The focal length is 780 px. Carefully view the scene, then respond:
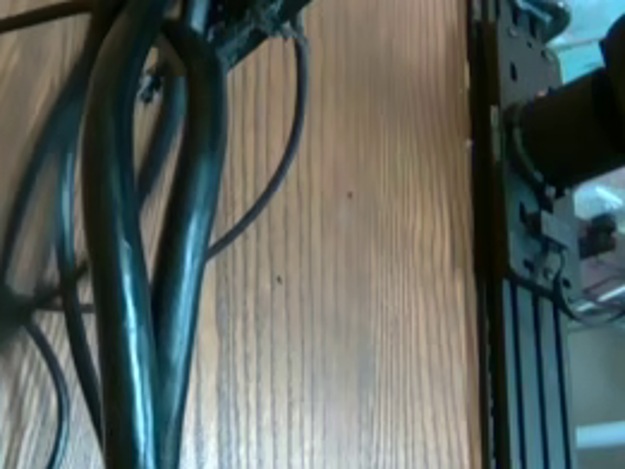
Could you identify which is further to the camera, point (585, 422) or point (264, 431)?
point (585, 422)

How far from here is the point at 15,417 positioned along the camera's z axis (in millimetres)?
294

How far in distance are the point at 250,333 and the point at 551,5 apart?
1.286ft

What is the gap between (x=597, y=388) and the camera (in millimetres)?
2050

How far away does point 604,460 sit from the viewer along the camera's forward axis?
5.990 feet

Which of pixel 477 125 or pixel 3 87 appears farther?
pixel 477 125

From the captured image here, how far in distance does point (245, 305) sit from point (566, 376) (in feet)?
0.749

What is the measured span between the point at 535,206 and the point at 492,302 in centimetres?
7.4

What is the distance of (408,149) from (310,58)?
8.7 centimetres

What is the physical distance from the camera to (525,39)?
60.2cm

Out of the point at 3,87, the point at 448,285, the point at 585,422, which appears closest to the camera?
the point at 3,87

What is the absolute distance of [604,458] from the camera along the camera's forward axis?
1.827 meters

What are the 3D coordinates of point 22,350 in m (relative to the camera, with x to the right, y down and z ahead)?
(-0.119, 0.048, 0.305)

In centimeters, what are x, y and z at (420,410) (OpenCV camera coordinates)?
(5.6, 9.7, 44.8)

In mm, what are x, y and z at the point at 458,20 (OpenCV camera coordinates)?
(103, -158, 609)

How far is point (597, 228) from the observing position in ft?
5.815

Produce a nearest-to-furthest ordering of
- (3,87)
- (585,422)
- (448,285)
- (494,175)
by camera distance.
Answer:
(3,87)
(448,285)
(494,175)
(585,422)

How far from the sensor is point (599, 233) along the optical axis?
177.1 cm

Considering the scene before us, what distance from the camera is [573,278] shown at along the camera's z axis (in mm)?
538

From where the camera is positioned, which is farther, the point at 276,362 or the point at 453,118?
the point at 453,118

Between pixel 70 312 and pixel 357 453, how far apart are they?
170 mm

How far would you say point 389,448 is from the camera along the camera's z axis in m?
0.422

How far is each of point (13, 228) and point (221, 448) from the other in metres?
0.137
